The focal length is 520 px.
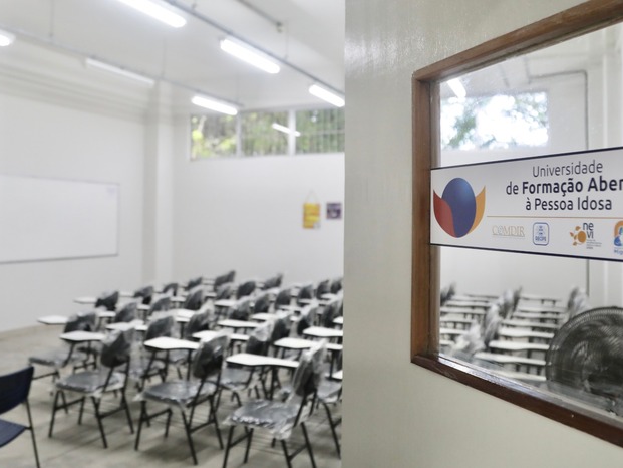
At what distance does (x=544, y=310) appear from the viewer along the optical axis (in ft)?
17.8

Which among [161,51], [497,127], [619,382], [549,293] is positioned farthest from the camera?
[161,51]

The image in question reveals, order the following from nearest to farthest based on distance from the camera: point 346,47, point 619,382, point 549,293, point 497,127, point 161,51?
1. point 619,382
2. point 497,127
3. point 346,47
4. point 549,293
5. point 161,51

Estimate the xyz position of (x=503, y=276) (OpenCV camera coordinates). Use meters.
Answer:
(2.86, 0.64, 7.64)

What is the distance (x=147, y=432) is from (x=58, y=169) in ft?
19.5

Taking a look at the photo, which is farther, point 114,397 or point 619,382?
point 114,397

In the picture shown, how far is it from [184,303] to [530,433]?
5653 mm

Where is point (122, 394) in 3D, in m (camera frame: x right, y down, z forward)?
(-1.52, 1.29, 4.23)

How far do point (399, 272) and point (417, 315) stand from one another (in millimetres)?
212

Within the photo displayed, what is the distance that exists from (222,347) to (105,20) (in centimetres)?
575

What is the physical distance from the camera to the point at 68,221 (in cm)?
866

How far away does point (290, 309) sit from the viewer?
19.5 ft

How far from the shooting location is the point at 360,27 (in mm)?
2568

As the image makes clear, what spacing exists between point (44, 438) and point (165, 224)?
6.81m

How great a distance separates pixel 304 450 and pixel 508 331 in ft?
6.33

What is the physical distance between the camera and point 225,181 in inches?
401

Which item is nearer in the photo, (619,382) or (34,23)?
(619,382)

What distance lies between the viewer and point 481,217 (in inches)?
72.9

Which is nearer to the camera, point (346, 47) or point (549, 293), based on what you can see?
point (346, 47)

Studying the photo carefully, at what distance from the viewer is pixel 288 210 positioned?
31.8 ft

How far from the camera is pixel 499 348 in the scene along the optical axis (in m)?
3.79

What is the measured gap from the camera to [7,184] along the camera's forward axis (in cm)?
777

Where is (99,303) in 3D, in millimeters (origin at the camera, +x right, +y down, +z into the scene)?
(-2559, 844, 6350)
